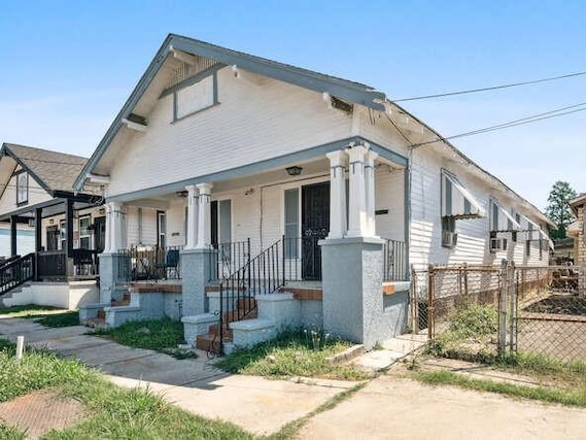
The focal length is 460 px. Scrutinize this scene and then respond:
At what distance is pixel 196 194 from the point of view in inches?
407

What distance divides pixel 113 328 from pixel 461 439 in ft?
27.0

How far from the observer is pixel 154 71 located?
34.9 ft

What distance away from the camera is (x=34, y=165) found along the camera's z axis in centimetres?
1638

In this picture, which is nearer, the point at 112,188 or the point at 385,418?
the point at 385,418

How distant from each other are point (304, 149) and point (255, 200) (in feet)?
11.8

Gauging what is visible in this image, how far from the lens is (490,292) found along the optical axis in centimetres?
1275

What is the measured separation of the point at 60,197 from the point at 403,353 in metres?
12.5

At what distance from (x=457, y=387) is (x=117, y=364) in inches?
194

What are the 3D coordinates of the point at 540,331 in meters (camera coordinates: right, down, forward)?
(4.53, 2.04, 8.51)

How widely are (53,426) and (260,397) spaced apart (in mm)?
2090

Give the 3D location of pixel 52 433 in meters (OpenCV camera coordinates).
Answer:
(-2.17, 1.92, 4.08)

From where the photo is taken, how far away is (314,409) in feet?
15.3

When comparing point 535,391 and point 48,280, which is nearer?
point 535,391

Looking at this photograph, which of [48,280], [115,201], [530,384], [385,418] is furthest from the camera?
[48,280]

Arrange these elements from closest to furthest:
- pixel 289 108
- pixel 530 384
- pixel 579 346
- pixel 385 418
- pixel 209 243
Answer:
1. pixel 385 418
2. pixel 530 384
3. pixel 579 346
4. pixel 289 108
5. pixel 209 243

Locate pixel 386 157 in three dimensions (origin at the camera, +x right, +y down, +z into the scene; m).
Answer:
(1.68, -1.13, 8.26)

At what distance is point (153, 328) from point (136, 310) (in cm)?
120

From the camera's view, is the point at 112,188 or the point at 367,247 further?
the point at 112,188

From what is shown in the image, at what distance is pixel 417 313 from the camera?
877 centimetres

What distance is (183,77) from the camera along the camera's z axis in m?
10.8

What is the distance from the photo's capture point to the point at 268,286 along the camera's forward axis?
8960 mm

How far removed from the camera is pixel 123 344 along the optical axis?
28.3 feet
